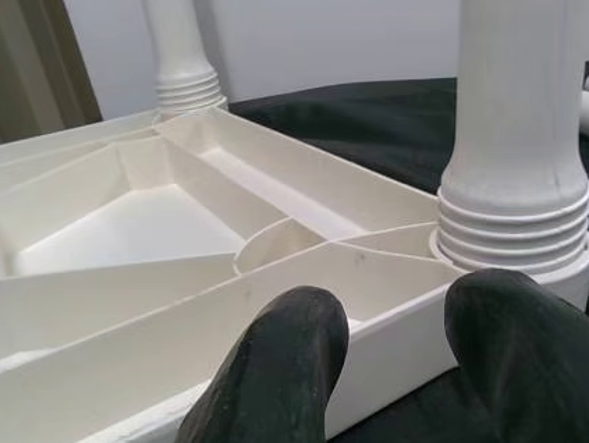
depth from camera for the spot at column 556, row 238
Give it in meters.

0.16 m

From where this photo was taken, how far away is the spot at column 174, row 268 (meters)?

0.19 m

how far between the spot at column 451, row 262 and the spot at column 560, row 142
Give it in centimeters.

5 cm

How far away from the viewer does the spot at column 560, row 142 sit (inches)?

6 in

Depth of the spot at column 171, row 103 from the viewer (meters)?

0.46 m

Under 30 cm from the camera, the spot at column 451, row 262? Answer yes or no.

Yes

